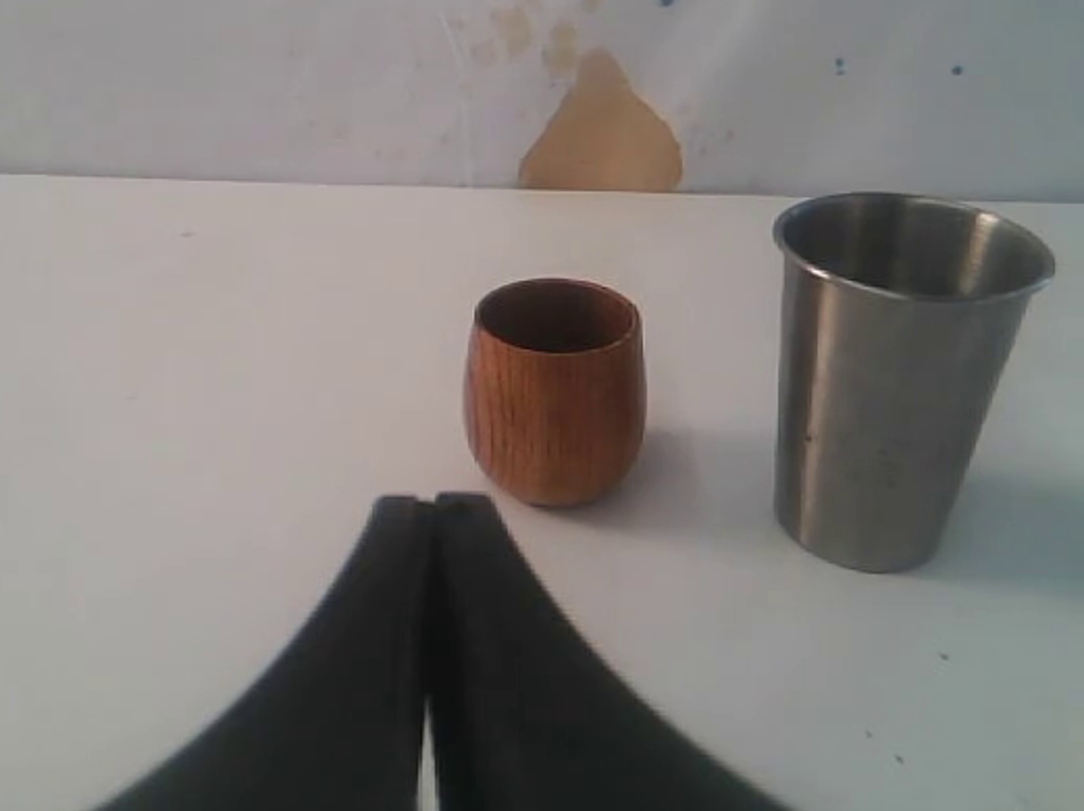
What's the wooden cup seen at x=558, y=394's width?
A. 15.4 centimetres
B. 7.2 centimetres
B.

